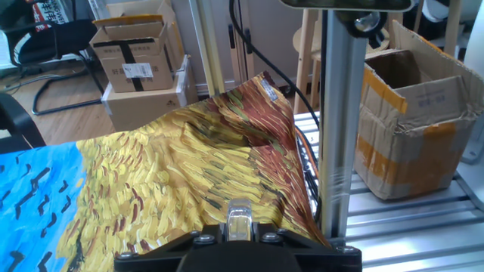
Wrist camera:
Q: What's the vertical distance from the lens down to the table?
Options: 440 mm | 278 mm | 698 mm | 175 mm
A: 440 mm
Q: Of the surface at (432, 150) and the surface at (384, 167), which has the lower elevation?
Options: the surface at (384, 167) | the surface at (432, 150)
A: the surface at (384, 167)
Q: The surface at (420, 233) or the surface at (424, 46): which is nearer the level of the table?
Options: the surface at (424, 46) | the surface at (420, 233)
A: the surface at (420, 233)
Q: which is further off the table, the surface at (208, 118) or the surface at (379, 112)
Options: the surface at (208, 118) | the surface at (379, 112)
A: the surface at (379, 112)
